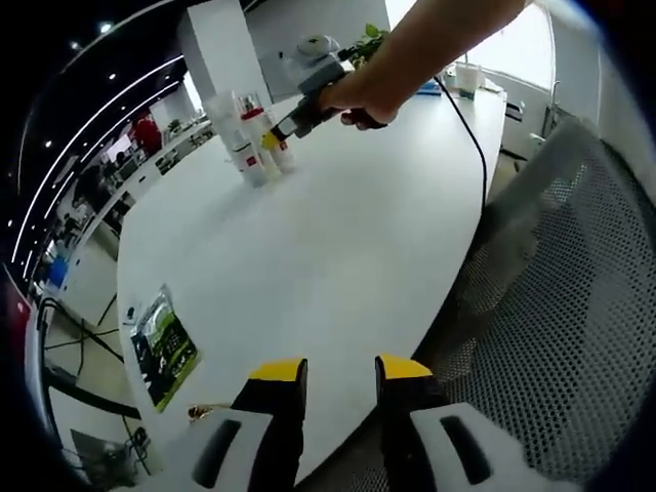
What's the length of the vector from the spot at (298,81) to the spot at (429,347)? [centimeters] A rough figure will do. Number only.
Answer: 344
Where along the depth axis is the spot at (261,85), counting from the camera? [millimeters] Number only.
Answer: 2015
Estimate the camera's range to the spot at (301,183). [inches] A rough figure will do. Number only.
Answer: 13
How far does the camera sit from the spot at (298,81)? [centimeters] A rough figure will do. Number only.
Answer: 229
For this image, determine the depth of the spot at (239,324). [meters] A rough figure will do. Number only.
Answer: 0.20
